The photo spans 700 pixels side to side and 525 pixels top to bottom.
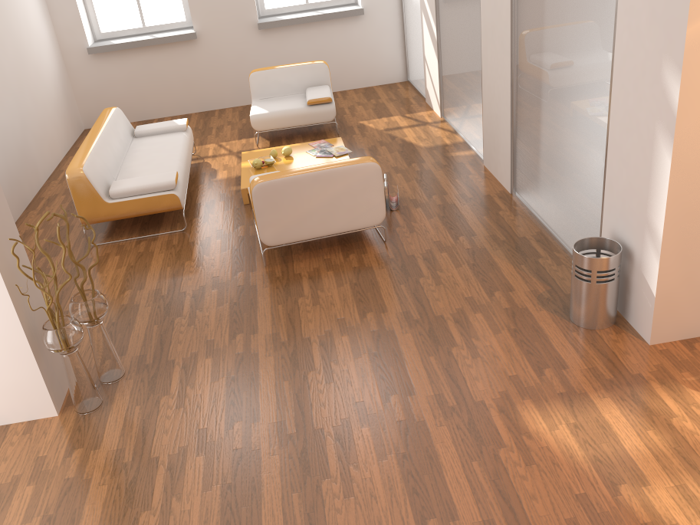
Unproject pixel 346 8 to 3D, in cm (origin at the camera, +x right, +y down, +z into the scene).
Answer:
(-5, -321, 858)

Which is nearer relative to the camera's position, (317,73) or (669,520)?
(669,520)

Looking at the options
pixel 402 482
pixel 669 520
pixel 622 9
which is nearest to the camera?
pixel 669 520

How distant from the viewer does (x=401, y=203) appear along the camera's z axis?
5561mm

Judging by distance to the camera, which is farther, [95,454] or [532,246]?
[532,246]

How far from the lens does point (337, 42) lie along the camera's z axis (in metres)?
8.70

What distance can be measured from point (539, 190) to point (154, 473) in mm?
3219

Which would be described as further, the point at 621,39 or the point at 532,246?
the point at 532,246

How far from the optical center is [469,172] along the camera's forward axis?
5.98 m

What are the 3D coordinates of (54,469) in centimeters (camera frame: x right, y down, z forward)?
(-143, 100, 326)

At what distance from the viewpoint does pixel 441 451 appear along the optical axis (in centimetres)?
309

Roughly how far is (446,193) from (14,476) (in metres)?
3.75

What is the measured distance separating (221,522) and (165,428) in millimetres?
731

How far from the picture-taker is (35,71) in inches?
288

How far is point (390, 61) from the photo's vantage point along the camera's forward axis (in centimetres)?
890

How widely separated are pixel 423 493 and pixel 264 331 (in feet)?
5.21

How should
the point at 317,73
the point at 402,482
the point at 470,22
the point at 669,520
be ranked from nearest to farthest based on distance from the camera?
the point at 669,520, the point at 402,482, the point at 470,22, the point at 317,73

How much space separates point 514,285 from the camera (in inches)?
168

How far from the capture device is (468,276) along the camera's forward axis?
443 centimetres

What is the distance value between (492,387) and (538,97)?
7.14 ft

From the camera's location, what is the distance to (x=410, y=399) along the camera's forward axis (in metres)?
3.43

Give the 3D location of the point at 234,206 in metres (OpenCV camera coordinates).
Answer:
(-1.01, -0.49, 5.91)

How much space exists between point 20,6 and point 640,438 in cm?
723
